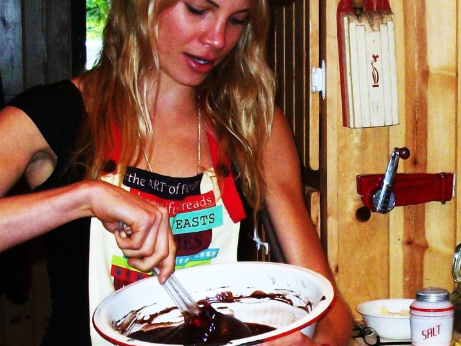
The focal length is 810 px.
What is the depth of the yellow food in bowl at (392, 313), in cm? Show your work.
Opposite edges: (380, 310), (409, 313)
Physical size ≈ 6.4 cm
Size in the image = √((409 - 380)² + (313 - 310)²) = 29 px
Depth = focal length × physical size / size in the image = 810 × 6.4 / 29 = 178.8 cm
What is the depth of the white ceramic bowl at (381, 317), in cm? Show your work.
Opposite edges: (356, 309), (410, 309)
Physical size ≈ 11.2 cm
Size in the image = 410 - 356 = 54 px
Depth = focal length × physical size / size in the image = 810 × 11.2 / 54 = 168.0 cm
